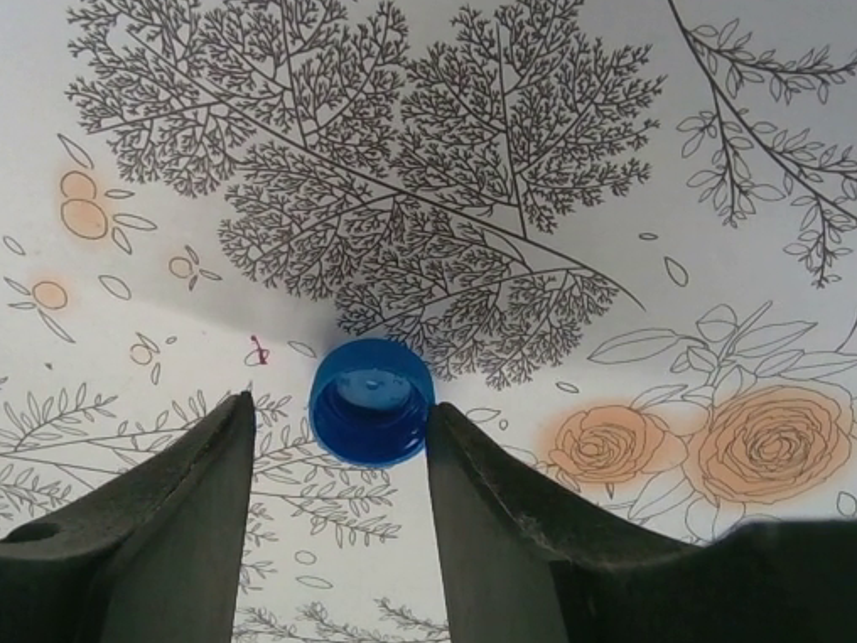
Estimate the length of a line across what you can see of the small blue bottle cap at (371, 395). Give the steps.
Real size: about 3.1 cm
Opposite edges: (357, 464), (384, 339)
Size in the image = sqrt((384 - 357)^2 + (464 - 339)^2) = 128 px
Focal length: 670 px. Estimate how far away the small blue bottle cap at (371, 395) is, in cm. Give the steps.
Depth = focal length * real size / size in the image = 670 * 3.1 / 128 = 16.2 cm
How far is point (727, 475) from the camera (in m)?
0.174
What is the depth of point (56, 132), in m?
0.144
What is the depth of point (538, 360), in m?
0.162
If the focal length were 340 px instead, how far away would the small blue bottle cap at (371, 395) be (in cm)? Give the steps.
Depth = focal length * real size / size in the image = 340 * 3.1 / 128 = 8.2 cm
